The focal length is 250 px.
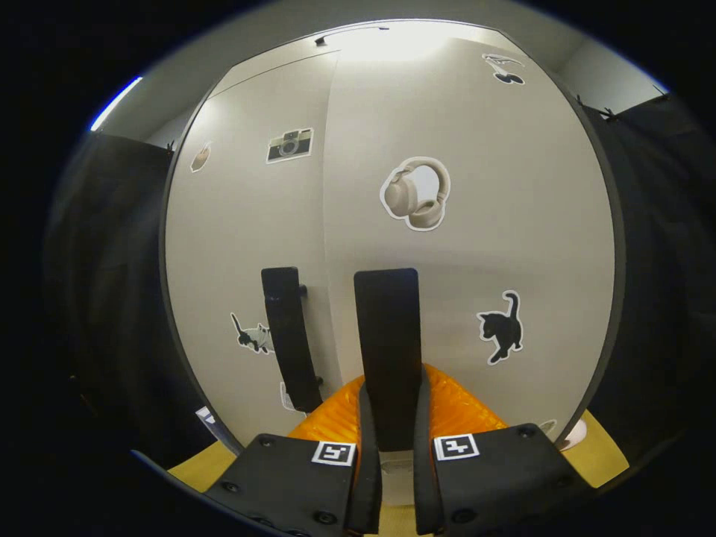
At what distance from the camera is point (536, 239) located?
0.450ft

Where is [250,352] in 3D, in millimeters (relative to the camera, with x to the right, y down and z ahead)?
(-106, 89, 200)

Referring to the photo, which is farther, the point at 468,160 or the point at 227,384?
the point at 227,384

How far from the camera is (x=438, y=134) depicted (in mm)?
150

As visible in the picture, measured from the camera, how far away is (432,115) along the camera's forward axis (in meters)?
0.150

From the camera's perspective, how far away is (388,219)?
0.163m

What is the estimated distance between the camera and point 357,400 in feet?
0.340

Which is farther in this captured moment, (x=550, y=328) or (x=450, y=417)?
(x=550, y=328)

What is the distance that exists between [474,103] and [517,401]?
30.4 cm

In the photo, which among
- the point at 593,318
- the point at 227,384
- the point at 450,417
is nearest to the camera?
the point at 450,417

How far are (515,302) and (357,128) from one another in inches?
7.80

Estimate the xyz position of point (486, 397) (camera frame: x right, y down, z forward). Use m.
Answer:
(0.104, 0.124, 0.151)

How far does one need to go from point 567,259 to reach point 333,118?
23.5 centimetres

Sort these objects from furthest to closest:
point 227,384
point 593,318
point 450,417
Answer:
point 227,384 > point 593,318 > point 450,417

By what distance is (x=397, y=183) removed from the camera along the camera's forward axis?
6.30 inches

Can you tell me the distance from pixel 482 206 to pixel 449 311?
0.089 m

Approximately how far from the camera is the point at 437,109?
0.487 feet

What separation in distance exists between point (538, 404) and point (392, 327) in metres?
0.186

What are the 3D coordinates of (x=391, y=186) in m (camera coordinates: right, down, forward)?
(0.023, -0.067, 0.161)

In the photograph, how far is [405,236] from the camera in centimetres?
16.1

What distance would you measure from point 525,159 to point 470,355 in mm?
182

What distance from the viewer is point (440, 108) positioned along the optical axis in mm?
148

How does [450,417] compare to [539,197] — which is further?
[539,197]
